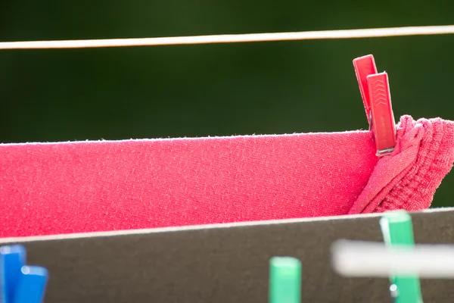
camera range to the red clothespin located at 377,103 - 62.0 cm.
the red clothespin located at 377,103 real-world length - 7.6 cm.
